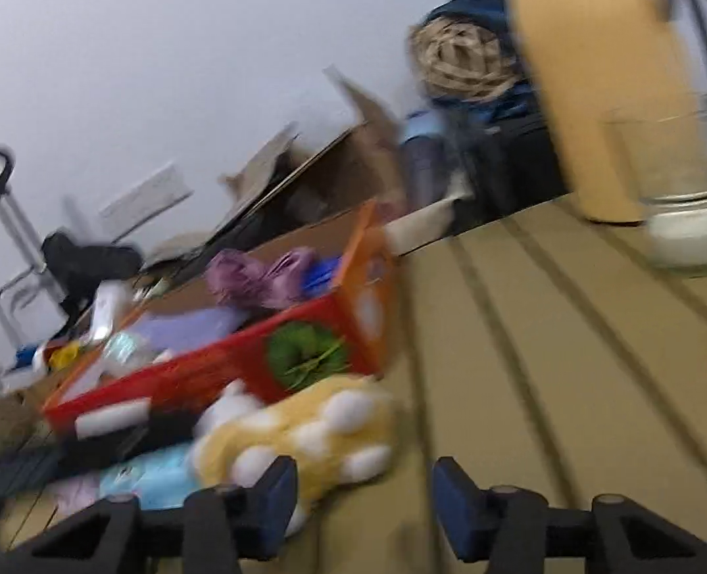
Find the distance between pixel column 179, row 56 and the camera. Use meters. 0.966m
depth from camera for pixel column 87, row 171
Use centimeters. 106.8cm
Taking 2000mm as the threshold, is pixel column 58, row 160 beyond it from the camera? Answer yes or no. no
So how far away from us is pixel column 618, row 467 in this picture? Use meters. 0.169m
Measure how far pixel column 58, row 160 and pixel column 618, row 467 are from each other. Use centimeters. 129.8cm
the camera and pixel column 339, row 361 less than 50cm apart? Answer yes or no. yes
